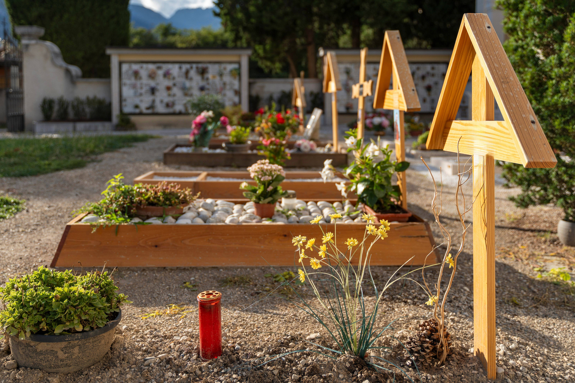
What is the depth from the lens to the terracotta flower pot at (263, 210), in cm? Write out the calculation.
Edge pixels: (253, 205), (275, 205)
Actual size across the view: about 20.0 cm
Size in the image = 275 - 253 = 22 px
Focal length: about 470 px
Distance = focal length * actual size / size in the image = 470 * 20.0 / 22 = 427.3 cm
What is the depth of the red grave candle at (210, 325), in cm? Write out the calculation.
Edge pixels: (208, 290), (209, 359)
Actual size across the view: about 33.3 cm
Size in the image = sqrt((209 - 208)^2 + (359 - 290)^2) = 69 px
Distance = focal length * actual size / size in the image = 470 * 33.3 / 69 = 226.8 cm
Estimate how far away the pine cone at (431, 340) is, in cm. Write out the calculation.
Edge pixels: (409, 352), (445, 326)
Actual size across the view: about 21.2 cm
Size in the image = sqrt((445 - 409)^2 + (352 - 326)^2) = 44 px
Distance = focal length * actual size / size in the image = 470 * 21.2 / 44 = 226.5 cm
